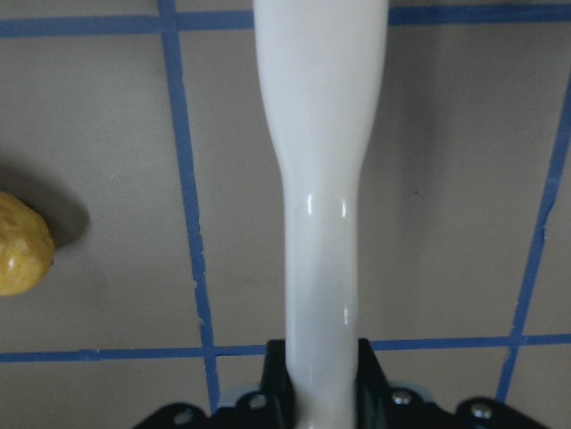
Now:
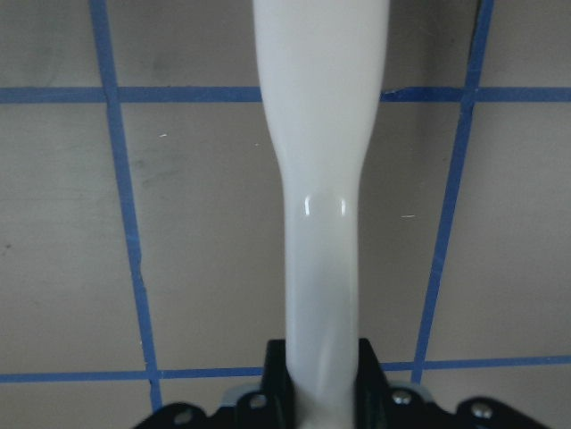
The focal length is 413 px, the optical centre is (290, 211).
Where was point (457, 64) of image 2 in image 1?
out of view
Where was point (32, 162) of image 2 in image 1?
[480, 91]
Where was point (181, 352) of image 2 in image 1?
[553, 316]
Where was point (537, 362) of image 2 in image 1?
out of view
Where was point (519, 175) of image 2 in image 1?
out of view
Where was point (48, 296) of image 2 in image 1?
[436, 251]
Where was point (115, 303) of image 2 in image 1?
[505, 259]
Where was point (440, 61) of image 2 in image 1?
out of view
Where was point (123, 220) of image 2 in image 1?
[551, 160]
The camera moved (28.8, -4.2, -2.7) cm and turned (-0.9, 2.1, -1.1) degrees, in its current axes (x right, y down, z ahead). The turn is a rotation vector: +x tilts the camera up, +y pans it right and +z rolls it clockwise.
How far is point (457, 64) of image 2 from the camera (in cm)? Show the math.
Match in image 1: out of view, so can't triangulate
Depth: about 27.2 cm
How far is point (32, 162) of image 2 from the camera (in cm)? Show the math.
Match in image 1: (480, 91)
Lens distortion: small
Corrected for the turn = (480, 91) rotated by (0.9, -2.1, 1.1) degrees = (465, 89)
Shift in x = 465 - 32 = 433 px
Pixels from centre = 465 - 290 = 175 px
Depth = (focal length * move right - pixels from centre * move ahead) / shift = (413 * 28.8 - 175 * (-2.7)) / 433 = (11894.4 - (-472.5)) / 433 = 12366.9 / 433 = 28.6 cm
